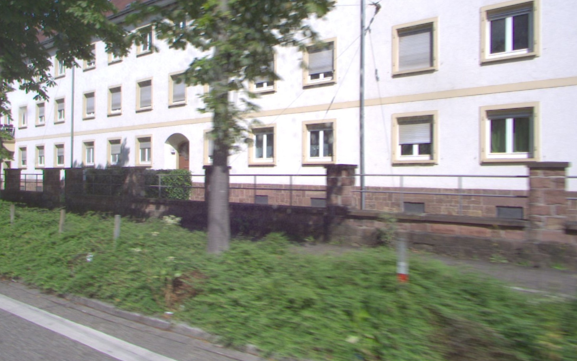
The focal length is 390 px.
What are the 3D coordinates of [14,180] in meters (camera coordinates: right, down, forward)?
(-12.41, -0.01, 16.77)

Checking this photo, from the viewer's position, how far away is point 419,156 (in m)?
13.5

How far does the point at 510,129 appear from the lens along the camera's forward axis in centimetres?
1218

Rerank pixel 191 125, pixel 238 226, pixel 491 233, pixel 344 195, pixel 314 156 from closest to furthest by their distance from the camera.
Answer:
pixel 491 233
pixel 344 195
pixel 238 226
pixel 314 156
pixel 191 125

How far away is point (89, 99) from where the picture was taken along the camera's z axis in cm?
2402

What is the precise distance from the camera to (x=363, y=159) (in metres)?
14.2

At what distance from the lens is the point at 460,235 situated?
280 inches

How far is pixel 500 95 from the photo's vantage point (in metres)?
12.1

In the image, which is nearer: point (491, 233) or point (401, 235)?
point (491, 233)

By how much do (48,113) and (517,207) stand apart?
28.5 m

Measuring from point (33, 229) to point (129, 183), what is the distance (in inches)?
210

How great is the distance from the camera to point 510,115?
12.1 metres

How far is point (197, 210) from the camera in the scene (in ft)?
34.5

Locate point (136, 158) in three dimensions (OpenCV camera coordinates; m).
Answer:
(-8.59, -1.19, 21.26)

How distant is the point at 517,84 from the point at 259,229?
877cm

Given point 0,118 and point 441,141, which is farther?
point 441,141

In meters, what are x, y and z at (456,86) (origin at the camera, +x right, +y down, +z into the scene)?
(5.35, -2.89, 12.74)

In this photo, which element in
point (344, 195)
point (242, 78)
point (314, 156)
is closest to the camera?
point (242, 78)

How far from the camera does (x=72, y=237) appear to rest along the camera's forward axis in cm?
598

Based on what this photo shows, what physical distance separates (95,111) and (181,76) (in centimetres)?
2091

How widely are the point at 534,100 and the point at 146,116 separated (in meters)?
17.6

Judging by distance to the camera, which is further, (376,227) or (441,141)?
(441,141)

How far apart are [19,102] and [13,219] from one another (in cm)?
2791
